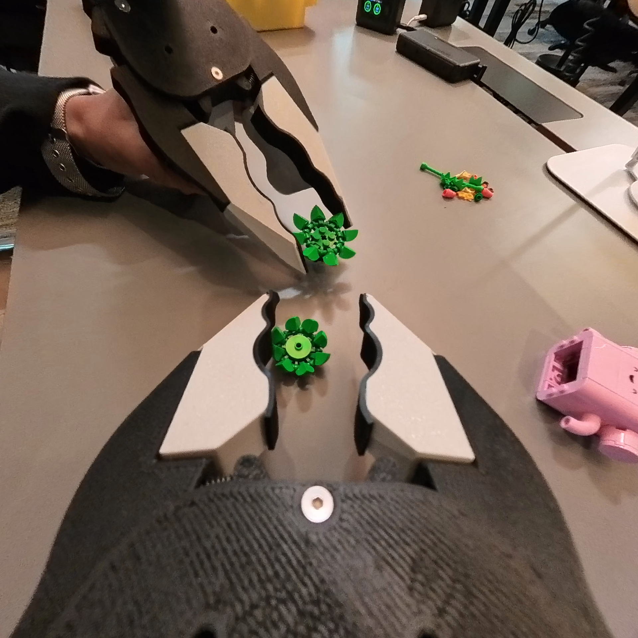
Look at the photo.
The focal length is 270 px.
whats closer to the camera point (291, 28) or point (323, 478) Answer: point (323, 478)
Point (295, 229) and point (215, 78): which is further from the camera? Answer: point (295, 229)
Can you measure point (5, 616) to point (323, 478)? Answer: about 5.5in
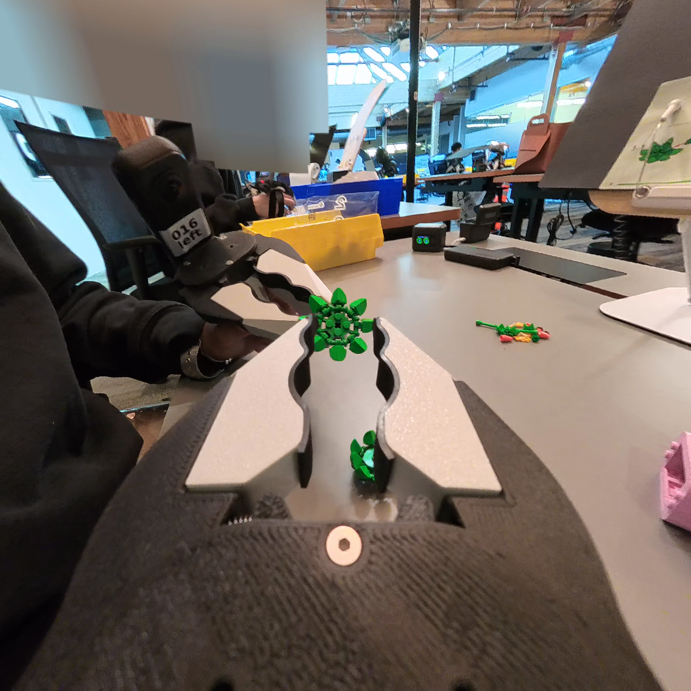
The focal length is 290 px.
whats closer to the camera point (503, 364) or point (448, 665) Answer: point (448, 665)
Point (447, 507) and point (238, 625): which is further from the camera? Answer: point (447, 507)
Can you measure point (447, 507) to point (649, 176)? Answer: about 16.6in
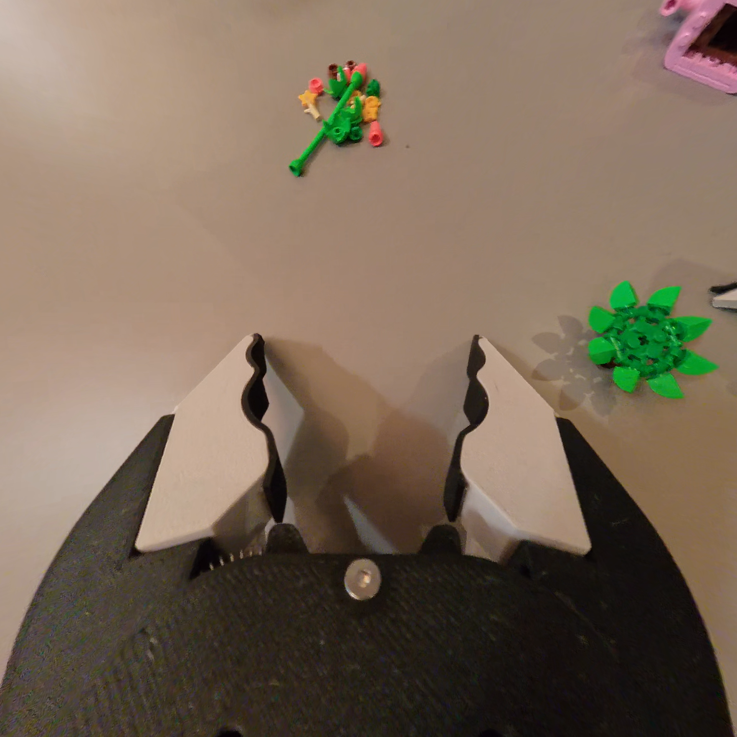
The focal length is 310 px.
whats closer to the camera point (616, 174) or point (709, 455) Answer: point (709, 455)
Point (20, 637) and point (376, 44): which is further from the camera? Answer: point (376, 44)
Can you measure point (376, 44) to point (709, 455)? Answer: about 11.0in
